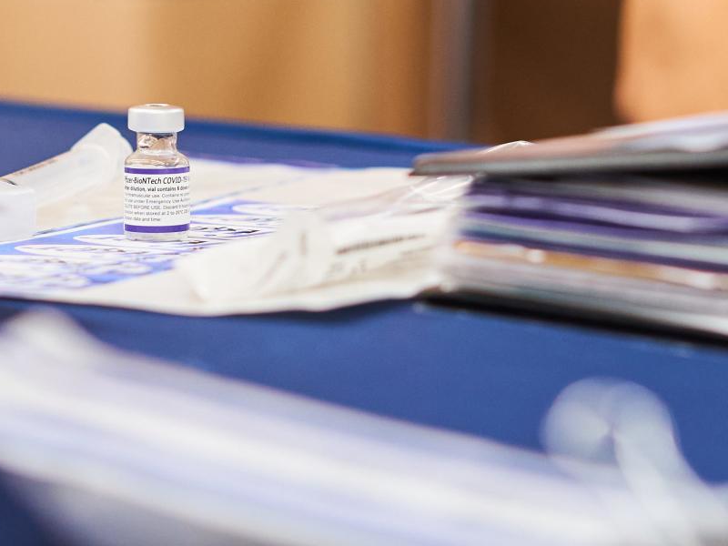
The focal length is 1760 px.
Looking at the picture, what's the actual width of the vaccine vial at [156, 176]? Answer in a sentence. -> That'd be about 1.7 centimeters.
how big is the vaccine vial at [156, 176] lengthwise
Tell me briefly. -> Best guess, 3.7 centimeters.
